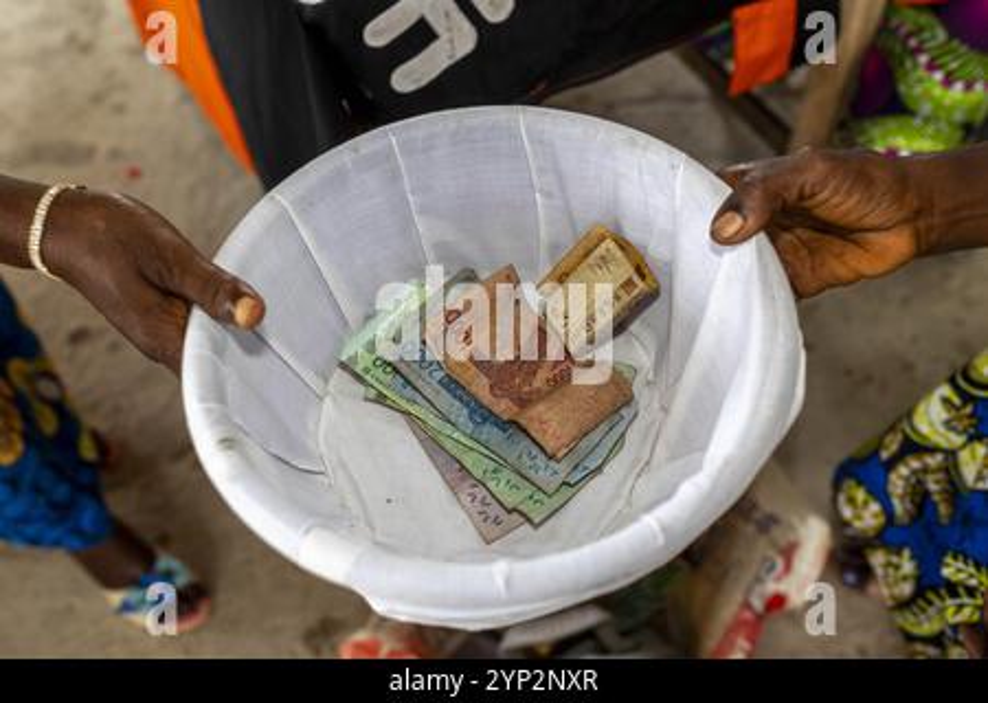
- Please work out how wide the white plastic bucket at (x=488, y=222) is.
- 34.9 centimeters
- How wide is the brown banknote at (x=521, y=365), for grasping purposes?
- 6.9 centimeters
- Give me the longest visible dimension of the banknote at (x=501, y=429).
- 15.7 centimeters
